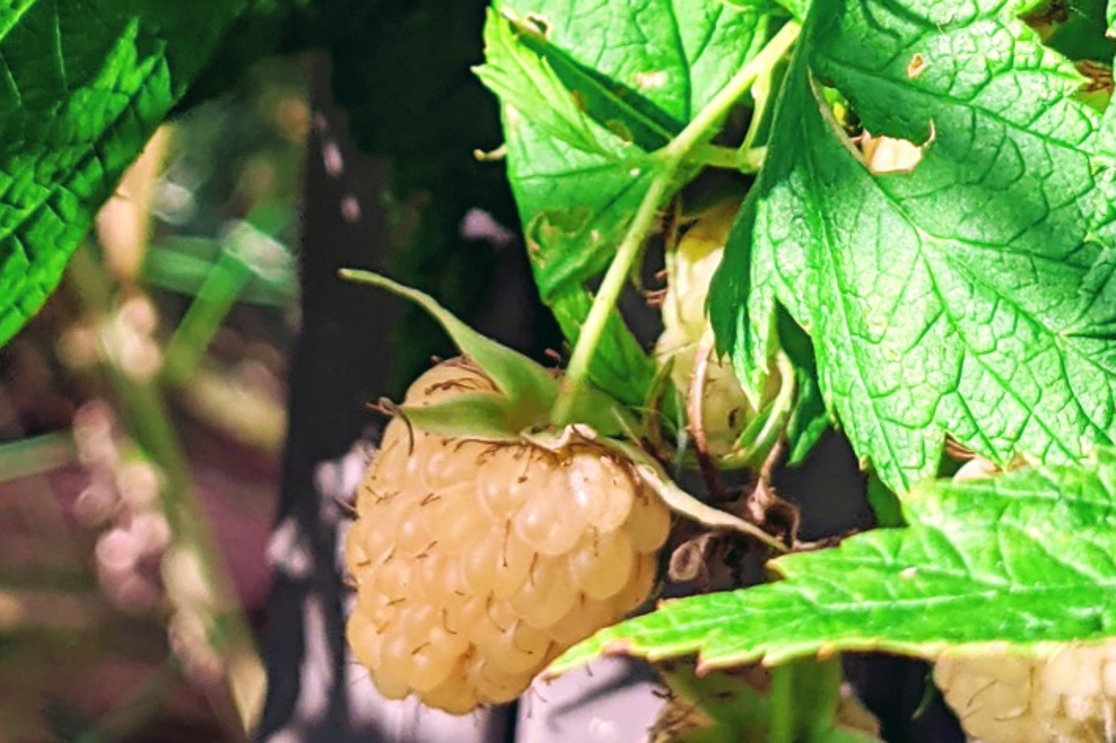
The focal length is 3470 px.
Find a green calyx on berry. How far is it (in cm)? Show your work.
Location: (543, 410)
Opposite edges: (347, 277), (775, 545)
Apparent size = √((775 - 347)² + (545 - 277)²) = 505 px
True size ≈ 3.1 cm
Depth = focal length × true size / apparent size = 3470 × 3.1 / 505 = 21.3 cm
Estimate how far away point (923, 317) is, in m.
0.19
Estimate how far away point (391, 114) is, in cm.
24.9
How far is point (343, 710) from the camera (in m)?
0.28
